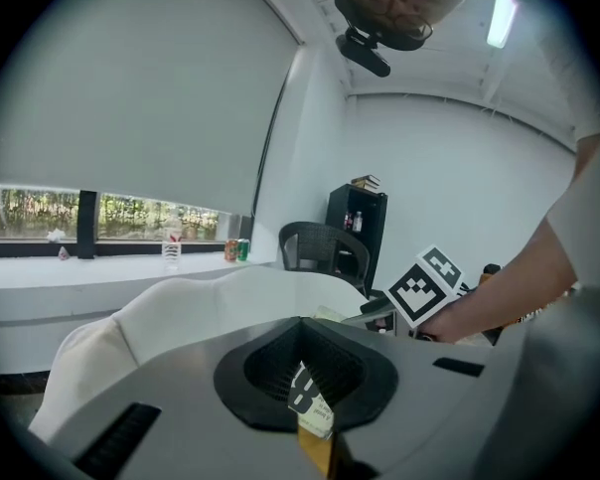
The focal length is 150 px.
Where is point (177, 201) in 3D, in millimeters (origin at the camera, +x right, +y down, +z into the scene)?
(-565, -180, 566)

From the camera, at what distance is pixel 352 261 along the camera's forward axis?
1375 mm

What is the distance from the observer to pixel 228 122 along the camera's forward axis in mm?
697

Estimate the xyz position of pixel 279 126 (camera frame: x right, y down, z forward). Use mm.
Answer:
(-155, -862, 974)

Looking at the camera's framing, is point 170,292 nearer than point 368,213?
Yes

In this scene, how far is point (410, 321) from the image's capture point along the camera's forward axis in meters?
0.131

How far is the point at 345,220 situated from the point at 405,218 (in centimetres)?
88.5

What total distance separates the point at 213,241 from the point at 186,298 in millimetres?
645

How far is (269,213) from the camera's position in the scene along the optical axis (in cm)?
98.0

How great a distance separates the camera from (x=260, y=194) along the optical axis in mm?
1022

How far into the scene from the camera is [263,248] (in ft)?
3.280

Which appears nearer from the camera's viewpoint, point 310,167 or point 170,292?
point 170,292

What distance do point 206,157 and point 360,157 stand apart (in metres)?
1.800

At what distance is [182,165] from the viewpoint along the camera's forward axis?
55.0 cm

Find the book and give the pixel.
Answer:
(309,400)

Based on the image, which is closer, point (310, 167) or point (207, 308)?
point (207, 308)

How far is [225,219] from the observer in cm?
99.6

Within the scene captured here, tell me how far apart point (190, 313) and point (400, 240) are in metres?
1.878
